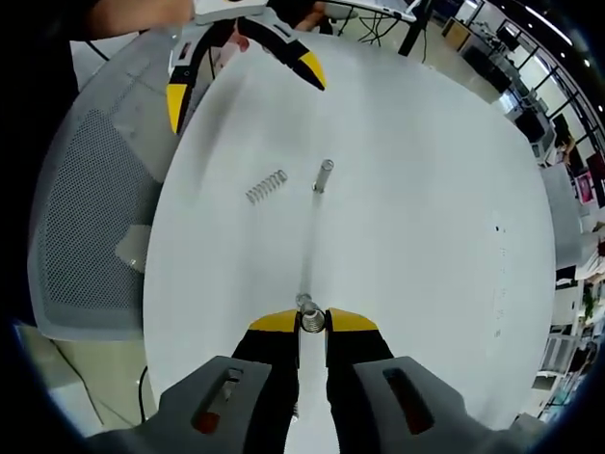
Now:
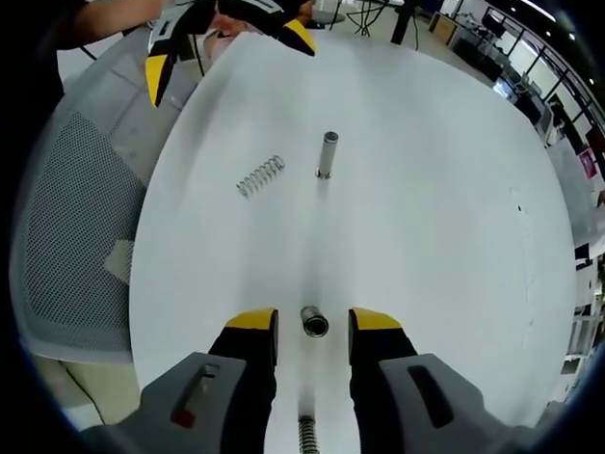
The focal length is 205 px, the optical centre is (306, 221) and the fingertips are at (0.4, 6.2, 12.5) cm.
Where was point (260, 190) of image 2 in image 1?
[265, 198]
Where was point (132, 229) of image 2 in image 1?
[145, 223]
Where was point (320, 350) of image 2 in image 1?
[302, 347]
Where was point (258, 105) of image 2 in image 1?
[267, 117]
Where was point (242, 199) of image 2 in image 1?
[249, 204]
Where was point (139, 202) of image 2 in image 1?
[152, 199]
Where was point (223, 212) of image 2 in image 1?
[232, 216]
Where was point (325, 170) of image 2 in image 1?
[320, 185]
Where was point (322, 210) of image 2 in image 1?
[317, 220]
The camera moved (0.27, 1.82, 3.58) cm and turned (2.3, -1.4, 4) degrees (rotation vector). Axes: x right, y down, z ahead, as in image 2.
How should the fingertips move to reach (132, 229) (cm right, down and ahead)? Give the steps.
Same point in image 1: (145, 223)
Lens distortion: too large to triangulate
Depth by eye: about 19.3 cm
Right of the camera: about -22.5 cm
Down from the camera: about 1.1 cm
Offset = (right, down, depth) - fingertips = (-22.5, 1.1, 19.3) - (0.4, 6.2, 12.5) = (-22.9, -5.1, 6.8) cm
Between the fingers? no
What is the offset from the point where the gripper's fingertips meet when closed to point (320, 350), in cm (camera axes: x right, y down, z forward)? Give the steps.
Same point in image 1: (302, 347)
Lens distortion: too large to triangulate
Depth by eye: about 15.0 cm
Right of the camera: about 1.2 cm
Down from the camera: about 11.0 cm
Offset = (right, down, depth) - fingertips = (1.2, 11.0, 15.0) - (0.4, 6.2, 12.5) = (0.8, 4.8, 2.5) cm
Between the fingers? no
